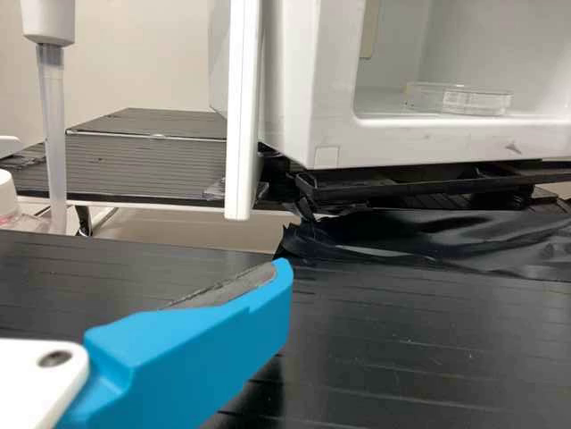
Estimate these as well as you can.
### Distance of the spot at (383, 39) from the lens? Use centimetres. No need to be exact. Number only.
57

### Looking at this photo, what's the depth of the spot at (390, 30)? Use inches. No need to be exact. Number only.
22

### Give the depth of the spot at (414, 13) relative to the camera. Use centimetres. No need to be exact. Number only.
56

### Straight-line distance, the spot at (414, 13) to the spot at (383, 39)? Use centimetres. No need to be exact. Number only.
5

